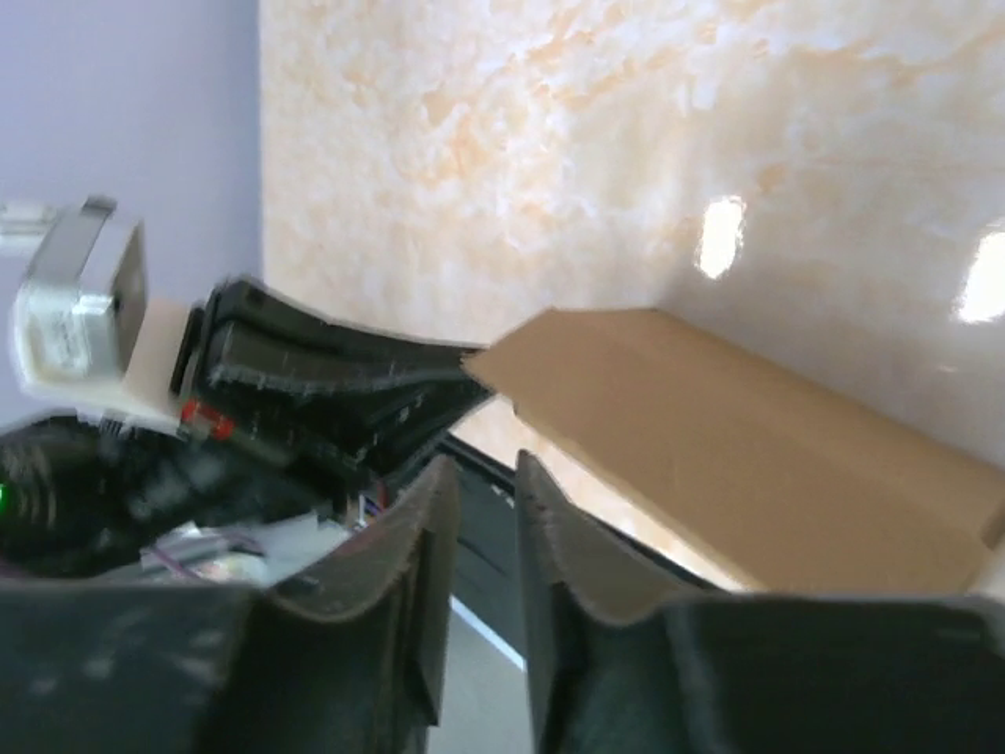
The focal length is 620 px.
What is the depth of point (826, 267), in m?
0.266
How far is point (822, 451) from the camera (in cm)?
20.6
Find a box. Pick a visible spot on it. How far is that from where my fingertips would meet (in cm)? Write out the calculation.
Where the fingertips would meet: at (487, 465), depth ≈ 14.9 cm
Box: at (796, 487), depth ≈ 19.3 cm
Forward = object depth − fingertip depth = 19.3 − 14.9 = 4.4 cm
Right of the fingertips ≈ 9.7 cm
Down from the fingertips ≈ 1.3 cm
Straight-line distance = √(forward² + right² + down²) = √(4.4² + 9.7² + 1.3²) = 10.7 cm
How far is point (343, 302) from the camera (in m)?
0.591
